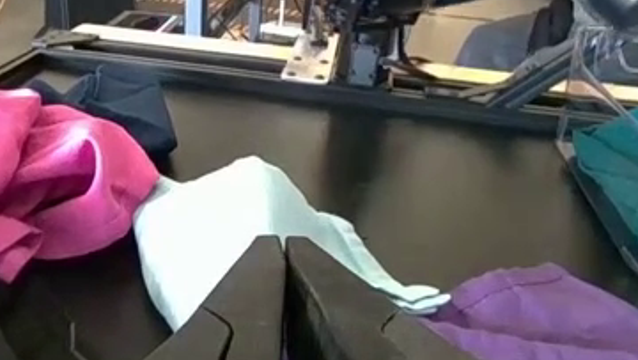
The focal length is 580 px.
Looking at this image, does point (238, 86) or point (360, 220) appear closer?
point (360, 220)

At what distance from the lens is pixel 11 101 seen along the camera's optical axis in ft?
1.106

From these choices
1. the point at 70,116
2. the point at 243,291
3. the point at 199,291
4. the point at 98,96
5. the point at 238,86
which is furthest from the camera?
the point at 238,86

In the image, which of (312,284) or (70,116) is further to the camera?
(70,116)

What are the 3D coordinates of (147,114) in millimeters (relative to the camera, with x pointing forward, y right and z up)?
(473, -146, 56)

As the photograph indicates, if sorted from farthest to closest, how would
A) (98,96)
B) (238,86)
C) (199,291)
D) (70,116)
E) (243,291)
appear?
(238,86) > (98,96) > (70,116) > (199,291) > (243,291)

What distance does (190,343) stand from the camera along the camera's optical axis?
6.4 cm

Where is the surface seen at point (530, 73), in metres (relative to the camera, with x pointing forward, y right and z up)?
(0.602, 0.206, 0.106)

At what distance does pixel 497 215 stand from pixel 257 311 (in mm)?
405

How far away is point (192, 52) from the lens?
687 millimetres

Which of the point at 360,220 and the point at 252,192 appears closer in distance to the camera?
the point at 252,192

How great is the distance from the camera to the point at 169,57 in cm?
68.2

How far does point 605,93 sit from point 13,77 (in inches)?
22.75

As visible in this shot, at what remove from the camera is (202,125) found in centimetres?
53.8

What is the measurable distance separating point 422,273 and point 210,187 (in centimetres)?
14.7

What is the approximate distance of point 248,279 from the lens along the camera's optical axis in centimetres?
8.4

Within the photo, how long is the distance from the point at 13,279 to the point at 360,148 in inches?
12.60

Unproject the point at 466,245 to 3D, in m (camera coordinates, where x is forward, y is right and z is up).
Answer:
(0.413, 0.099, -0.045)

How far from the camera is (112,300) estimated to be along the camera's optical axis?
1.049 feet

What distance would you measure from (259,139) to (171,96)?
0.132 m

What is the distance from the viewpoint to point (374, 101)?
609mm

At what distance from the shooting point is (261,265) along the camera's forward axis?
90mm

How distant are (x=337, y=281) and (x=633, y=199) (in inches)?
15.83
